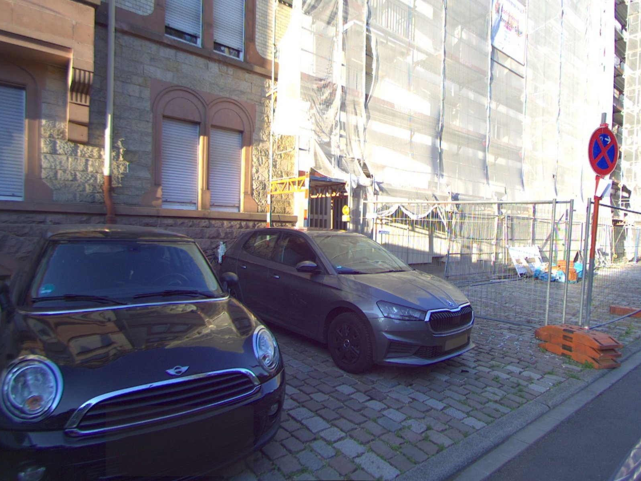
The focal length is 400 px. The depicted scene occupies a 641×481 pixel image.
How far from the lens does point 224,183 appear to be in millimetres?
9185

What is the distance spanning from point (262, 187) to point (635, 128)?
28975 millimetres

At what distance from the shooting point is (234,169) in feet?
30.4

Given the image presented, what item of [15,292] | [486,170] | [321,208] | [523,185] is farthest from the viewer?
[486,170]

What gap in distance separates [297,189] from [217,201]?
1.99 meters

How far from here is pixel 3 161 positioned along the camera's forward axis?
6.80 metres

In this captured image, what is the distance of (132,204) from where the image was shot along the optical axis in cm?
784

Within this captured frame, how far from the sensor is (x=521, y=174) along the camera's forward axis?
14.0m

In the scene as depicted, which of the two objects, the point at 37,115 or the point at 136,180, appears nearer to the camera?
the point at 37,115

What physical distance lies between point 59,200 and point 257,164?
3.97 m

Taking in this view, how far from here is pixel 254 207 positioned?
9.42 m

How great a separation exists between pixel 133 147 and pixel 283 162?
3389mm

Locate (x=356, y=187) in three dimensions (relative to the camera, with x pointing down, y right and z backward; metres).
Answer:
(-1.16, 0.84, -9.06)

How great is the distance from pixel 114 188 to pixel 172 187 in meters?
1.15

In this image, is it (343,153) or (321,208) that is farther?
(321,208)

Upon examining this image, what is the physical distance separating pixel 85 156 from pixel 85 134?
1.18 ft

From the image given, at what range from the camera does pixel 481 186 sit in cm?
1512

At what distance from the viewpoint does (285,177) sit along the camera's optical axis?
8717 millimetres

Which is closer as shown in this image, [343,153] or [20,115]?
[20,115]

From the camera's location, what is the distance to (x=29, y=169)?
22.6 ft

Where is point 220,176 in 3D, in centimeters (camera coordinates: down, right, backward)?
(-139, -226, -910)

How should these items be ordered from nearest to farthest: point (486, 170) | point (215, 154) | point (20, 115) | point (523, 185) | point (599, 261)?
1. point (20, 115)
2. point (215, 154)
3. point (523, 185)
4. point (486, 170)
5. point (599, 261)

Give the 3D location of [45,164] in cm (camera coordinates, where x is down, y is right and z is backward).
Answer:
(-125, -468, -698)
